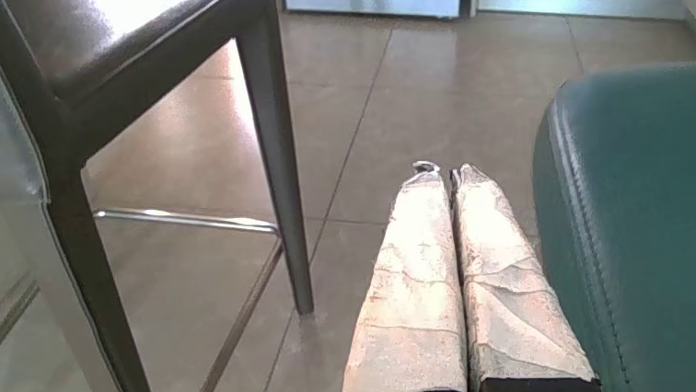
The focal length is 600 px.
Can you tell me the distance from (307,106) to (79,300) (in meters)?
1.26

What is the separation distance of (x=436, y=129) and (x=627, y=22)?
100.9 centimetres

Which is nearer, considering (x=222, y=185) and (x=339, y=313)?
(x=339, y=313)

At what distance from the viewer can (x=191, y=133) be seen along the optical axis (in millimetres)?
1621

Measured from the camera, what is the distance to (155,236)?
126.6cm

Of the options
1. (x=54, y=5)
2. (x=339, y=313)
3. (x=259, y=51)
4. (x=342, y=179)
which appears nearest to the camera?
(x=54, y=5)

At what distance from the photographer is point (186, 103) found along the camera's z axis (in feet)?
5.78

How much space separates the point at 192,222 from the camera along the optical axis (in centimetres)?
127.8

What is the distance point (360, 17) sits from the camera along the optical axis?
2227 mm

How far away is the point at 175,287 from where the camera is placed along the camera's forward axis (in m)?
1.14

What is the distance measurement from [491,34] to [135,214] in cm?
141.6

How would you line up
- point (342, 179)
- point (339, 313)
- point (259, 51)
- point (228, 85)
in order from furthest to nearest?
1. point (228, 85)
2. point (342, 179)
3. point (339, 313)
4. point (259, 51)

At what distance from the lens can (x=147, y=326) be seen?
3.467ft

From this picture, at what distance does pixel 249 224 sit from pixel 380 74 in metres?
0.80

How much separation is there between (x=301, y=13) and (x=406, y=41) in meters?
0.45

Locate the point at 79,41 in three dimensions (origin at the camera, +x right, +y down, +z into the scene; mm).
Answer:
(-224, -130, 525)

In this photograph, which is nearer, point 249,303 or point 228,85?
point 249,303

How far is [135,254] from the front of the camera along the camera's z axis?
1.22 m

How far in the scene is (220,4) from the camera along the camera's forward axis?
2.050ft

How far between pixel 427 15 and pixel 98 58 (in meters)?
1.87

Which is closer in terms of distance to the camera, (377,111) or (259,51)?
(259,51)

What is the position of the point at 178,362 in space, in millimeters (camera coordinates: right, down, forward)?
(-275, 273, 988)

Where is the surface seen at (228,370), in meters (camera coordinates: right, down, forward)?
(-0.190, 0.283, 0.969)
